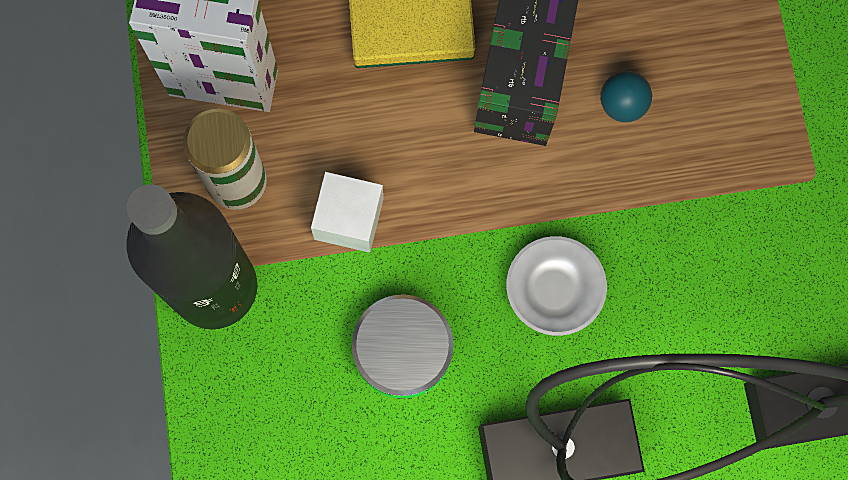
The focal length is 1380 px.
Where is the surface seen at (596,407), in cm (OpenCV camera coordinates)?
(14.1, 13.7, 113.2)

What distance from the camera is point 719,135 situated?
1.227 meters

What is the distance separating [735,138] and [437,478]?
39.8 cm

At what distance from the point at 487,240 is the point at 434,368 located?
0.426 ft

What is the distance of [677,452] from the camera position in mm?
1170

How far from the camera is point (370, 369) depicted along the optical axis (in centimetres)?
114.6

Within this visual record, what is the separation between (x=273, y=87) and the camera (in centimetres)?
122.3

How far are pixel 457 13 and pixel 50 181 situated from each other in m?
1.150

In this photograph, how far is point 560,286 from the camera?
1.194 m

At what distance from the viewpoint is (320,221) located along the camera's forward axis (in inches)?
45.50

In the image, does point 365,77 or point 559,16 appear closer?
point 559,16

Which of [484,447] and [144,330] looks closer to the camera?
[484,447]

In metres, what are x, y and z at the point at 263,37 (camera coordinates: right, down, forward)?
(-0.130, -0.164, 1.124)

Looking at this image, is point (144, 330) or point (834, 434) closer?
point (834, 434)

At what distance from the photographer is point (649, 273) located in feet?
3.940

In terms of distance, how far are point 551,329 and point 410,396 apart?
0.433 feet

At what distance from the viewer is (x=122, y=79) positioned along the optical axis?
2219 mm
